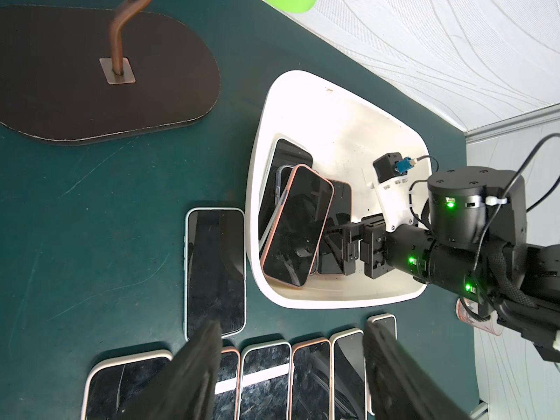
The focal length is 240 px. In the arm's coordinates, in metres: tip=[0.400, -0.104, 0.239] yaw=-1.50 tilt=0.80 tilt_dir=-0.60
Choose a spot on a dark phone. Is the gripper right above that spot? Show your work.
Dark phone: pixel (288, 254)
Going straight down, the gripper lands at: (194, 272)
Gap right in the picture ~ 0.106 m
Gap up in the picture ~ 0.017 m
Picture right, in the arm's axes = (cos(yaw), sin(yaw)) = (cos(-1.50), sin(-1.50)) = (0.071, -0.997)
Picture up, in the arm's axes = (-sin(yaw), cos(yaw)) = (0.997, 0.071)
Move = gap right * picture right + gap up * picture up = 0.106 * (0.071, -0.997) + 0.017 * (0.997, 0.071) = (0.024, -0.104) m
Goal = tip + move = (0.400, -0.104) + (0.024, -0.104) = (0.424, -0.208) m
Distance to move = sqrt(0.024**2 + (-0.104)**2) = 0.107 m
Lined up (within 0.02 m)? 0.107 >= 0.02, so no
